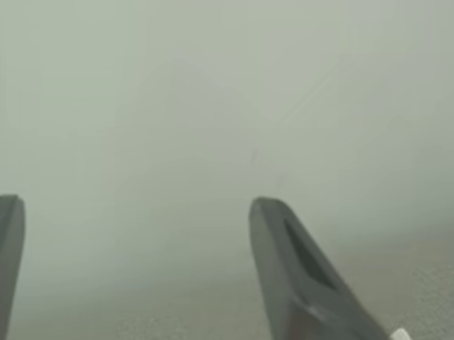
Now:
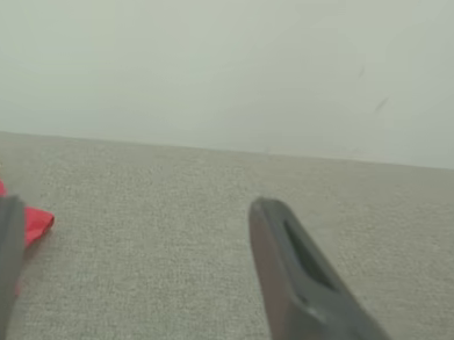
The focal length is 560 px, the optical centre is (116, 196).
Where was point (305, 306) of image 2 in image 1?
on the gripper
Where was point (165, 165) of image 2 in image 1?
out of view
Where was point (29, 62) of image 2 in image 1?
out of view
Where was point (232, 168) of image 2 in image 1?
out of view
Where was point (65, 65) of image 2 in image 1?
out of view
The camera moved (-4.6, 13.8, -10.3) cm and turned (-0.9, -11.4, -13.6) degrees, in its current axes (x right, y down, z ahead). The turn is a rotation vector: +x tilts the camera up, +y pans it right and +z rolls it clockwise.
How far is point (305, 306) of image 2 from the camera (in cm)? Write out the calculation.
In image 1: it moves with the camera, so can't triangulate
Depth by eye: about 8.1 cm
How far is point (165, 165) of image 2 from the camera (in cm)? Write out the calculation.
In image 1: out of view, so can't triangulate
Depth by eye: about 43.5 cm
